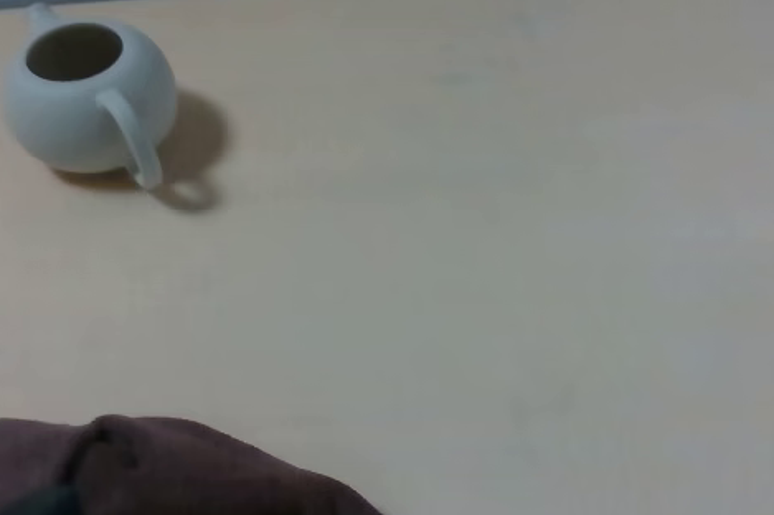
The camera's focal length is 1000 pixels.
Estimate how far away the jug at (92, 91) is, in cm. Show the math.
Real size ≈ 8.2 cm
Edges: (73, 172), (110, 22)
Size in pixels = √((110 − 73)² + (172 − 22)²) = 154 px
Distance = focal length × real size / size in pixels = 1000 × 8.2 / 154 = 53.2 cm
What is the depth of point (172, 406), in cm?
44.7
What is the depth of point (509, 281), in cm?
49.1
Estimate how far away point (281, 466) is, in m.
0.393
